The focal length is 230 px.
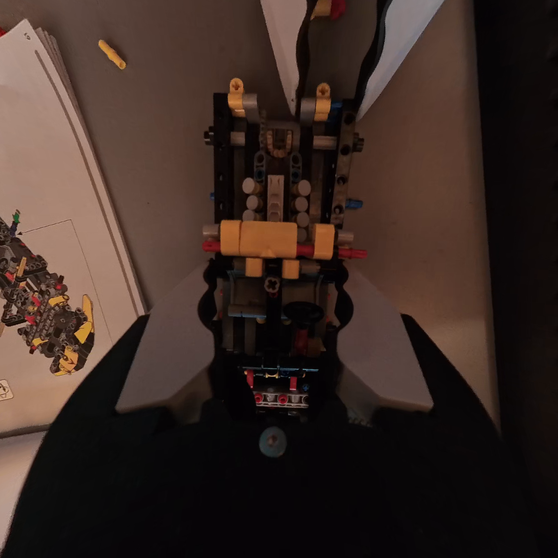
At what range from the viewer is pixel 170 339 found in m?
0.078

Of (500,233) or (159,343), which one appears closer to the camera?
(159,343)

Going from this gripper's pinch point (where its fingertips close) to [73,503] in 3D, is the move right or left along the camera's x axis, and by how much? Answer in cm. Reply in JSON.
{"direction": "left", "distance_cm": 3.9}

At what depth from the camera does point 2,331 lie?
177mm

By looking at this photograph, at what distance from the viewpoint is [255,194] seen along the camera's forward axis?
0.127 meters

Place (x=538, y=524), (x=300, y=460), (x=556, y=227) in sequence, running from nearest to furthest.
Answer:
(x=300, y=460) < (x=556, y=227) < (x=538, y=524)

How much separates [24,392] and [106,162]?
18.8 cm

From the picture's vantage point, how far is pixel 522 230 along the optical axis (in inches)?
5.54

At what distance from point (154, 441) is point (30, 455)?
0.217 meters

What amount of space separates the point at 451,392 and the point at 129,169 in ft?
0.672

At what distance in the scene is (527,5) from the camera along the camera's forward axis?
12.2 cm

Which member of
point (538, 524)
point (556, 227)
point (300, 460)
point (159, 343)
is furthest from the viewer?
point (538, 524)

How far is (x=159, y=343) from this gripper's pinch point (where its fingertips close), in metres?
0.093

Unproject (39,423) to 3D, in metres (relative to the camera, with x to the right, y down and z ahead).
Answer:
(-0.191, 0.115, 0.186)

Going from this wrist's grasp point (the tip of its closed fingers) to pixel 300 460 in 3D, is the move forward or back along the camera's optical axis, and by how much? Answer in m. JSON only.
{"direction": "back", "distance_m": 0.106}

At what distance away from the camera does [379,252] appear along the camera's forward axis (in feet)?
0.528

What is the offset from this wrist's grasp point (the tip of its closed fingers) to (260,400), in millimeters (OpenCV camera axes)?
(-12, 93, -2)

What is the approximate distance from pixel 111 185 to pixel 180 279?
7.9cm

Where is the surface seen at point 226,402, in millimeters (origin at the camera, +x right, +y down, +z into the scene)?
(-33, 77, 147)

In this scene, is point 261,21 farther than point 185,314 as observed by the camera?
Yes

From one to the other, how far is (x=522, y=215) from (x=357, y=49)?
0.463 ft

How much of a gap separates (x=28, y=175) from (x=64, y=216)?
0.035 m

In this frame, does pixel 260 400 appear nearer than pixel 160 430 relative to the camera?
No

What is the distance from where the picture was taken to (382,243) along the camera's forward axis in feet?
0.525

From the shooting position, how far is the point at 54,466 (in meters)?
0.049

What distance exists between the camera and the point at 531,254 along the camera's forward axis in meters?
0.141

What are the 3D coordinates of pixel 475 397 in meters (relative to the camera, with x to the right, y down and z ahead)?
(0.052, 0.031, 0.062)
